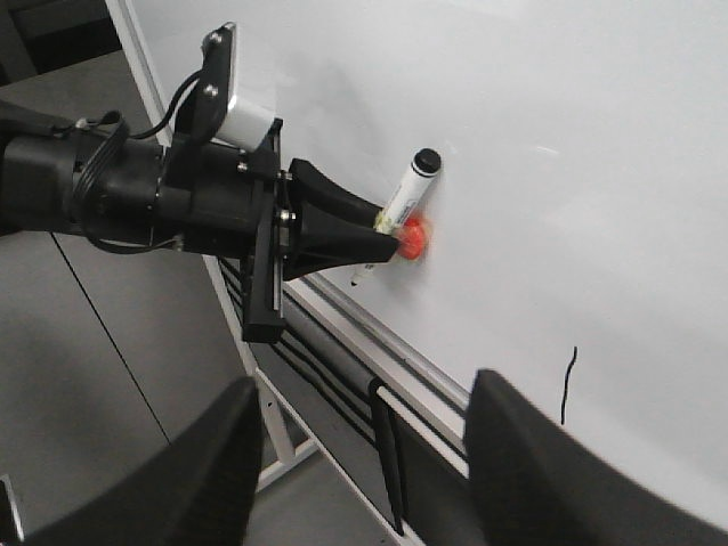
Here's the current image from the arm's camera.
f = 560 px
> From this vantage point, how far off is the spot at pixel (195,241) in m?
0.298 m
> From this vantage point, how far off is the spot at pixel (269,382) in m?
0.998 m
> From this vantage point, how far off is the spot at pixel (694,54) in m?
0.179 m
